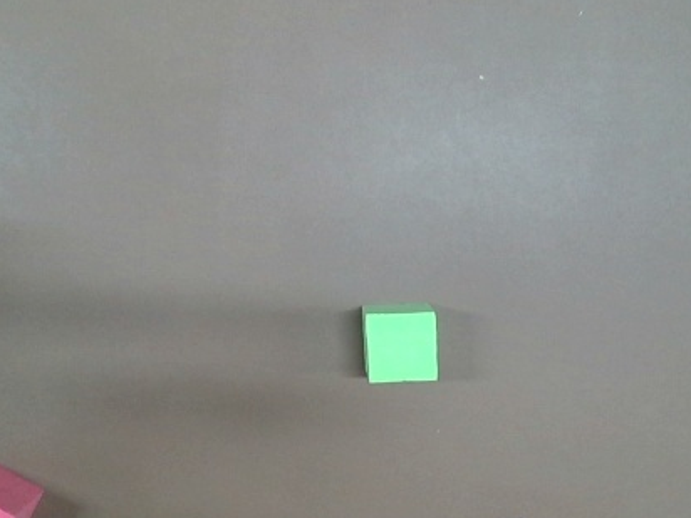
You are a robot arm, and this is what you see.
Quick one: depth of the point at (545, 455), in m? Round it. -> Maybe 0.61 m.
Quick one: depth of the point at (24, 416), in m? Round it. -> Maybe 0.62 m.
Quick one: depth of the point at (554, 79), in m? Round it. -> Maybe 0.58 m.
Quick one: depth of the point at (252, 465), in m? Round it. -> Maybe 0.61 m.
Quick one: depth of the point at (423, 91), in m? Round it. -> Maybe 0.59 m.
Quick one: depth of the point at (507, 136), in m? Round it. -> Maybe 0.59 m.
